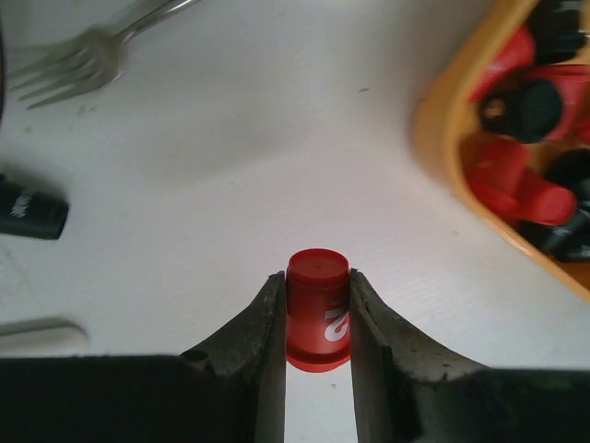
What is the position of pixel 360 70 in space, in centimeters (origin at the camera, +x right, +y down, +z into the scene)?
(4.0, -9.3, 21.8)

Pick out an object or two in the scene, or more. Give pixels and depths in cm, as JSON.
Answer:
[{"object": "basket", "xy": [442, 157], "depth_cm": 18.1}, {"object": "white table", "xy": [231, 138], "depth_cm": 21.9}]

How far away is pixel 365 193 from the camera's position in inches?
9.56

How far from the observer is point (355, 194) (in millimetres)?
242

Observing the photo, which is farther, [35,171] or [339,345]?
[35,171]

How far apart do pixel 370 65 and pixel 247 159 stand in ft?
0.307

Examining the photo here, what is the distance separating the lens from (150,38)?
19.6 cm

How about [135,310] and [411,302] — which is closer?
[135,310]

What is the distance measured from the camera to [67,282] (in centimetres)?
23.1

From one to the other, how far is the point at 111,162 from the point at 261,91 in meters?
0.099

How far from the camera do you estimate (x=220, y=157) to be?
22.1 centimetres

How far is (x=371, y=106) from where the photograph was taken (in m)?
0.226

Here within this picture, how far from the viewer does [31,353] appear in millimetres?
227

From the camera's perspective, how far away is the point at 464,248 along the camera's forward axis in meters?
0.267

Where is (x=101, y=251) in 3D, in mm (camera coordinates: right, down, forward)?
(-123, 18, 228)

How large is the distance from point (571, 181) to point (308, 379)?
9.18 inches

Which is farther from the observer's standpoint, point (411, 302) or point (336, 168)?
point (411, 302)

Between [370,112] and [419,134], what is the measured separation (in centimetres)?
3.4
